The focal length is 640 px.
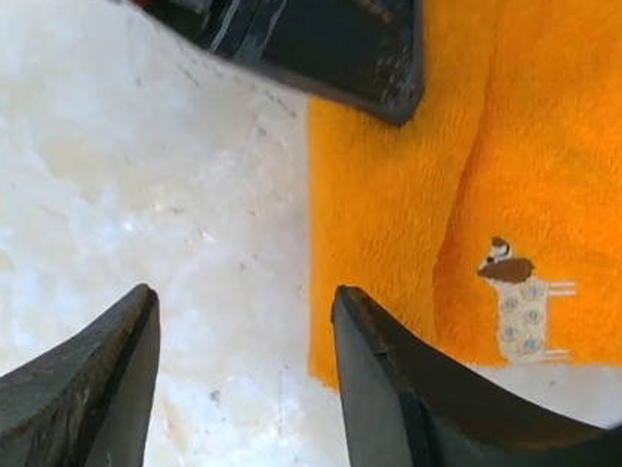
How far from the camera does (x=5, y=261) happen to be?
0.238 m

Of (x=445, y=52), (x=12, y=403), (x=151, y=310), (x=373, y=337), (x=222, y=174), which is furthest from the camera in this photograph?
(x=222, y=174)

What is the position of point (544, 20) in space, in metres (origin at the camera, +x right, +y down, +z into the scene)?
(0.072, -0.066, 0.199)

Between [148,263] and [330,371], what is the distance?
0.077 metres

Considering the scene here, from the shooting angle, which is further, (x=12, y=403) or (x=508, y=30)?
(x=508, y=30)

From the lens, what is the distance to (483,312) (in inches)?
8.36

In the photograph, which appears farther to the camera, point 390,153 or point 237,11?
point 390,153

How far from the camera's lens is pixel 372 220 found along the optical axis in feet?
0.654

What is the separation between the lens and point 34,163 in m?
0.231

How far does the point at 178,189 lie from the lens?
0.750 feet

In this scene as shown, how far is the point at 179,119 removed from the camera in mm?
224

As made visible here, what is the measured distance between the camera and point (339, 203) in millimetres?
201

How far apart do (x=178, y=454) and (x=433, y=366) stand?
177mm

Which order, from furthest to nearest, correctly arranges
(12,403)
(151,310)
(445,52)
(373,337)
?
1. (445,52)
2. (151,310)
3. (373,337)
4. (12,403)

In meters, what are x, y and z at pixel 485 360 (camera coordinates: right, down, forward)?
(0.056, 0.041, 0.214)

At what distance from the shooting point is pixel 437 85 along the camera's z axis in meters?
0.196

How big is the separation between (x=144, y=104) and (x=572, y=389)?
180 mm

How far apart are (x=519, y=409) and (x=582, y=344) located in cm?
14.0

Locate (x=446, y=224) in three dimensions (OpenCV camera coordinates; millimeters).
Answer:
(43, -3, 207)

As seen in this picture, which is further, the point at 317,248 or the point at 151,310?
the point at 317,248

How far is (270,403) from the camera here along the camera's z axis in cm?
24.0

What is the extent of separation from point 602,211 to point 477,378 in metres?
0.131

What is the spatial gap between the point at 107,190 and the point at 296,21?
0.414 feet
